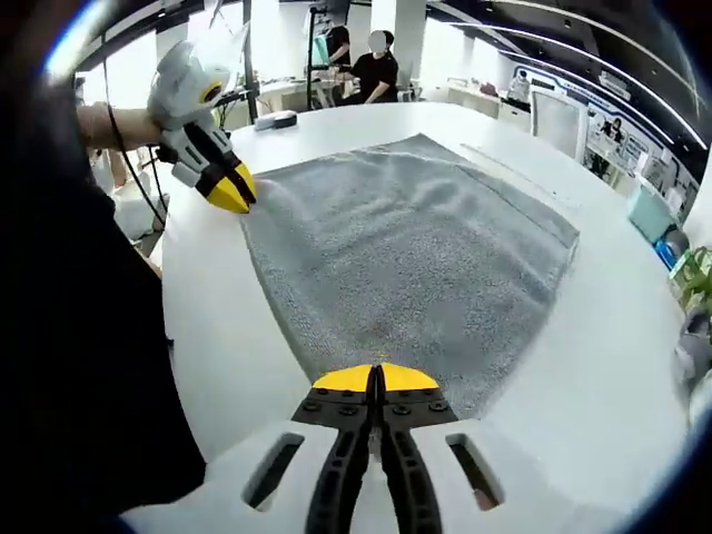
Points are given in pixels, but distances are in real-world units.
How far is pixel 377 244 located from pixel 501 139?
1.974 feet

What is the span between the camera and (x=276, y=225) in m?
0.224

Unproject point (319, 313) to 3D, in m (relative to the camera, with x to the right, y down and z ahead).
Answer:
(-0.035, 0.038, 0.162)

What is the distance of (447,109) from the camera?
78.5 cm

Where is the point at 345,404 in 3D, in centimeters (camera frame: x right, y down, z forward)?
(-0.8, 5.1, 7.2)

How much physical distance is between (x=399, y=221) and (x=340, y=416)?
0.193 metres

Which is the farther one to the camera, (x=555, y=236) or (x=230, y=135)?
(x=230, y=135)

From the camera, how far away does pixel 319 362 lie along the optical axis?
13.8 centimetres

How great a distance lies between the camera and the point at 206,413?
10.2 cm

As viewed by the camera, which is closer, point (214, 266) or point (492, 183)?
point (214, 266)

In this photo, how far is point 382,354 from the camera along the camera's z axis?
14.3cm

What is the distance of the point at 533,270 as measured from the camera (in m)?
0.193

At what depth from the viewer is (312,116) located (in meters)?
0.572

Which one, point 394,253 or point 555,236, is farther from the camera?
point 555,236

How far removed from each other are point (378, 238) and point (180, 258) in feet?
0.693

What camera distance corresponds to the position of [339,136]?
1.386ft

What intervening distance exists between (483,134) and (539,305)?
583mm

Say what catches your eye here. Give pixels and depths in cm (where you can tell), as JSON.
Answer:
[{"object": "person", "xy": [373, 67], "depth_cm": 162.3}, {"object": "worktop", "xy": [601, 367]}]
